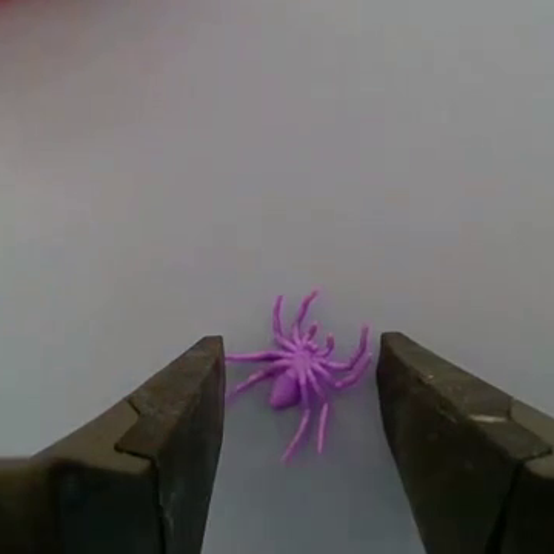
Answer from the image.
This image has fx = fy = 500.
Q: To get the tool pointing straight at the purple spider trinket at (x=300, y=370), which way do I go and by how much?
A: Depth aside, aligning with the purple spider trinket at (x=300, y=370) needs a move of 0.001 m to the left and 0.002 m down.
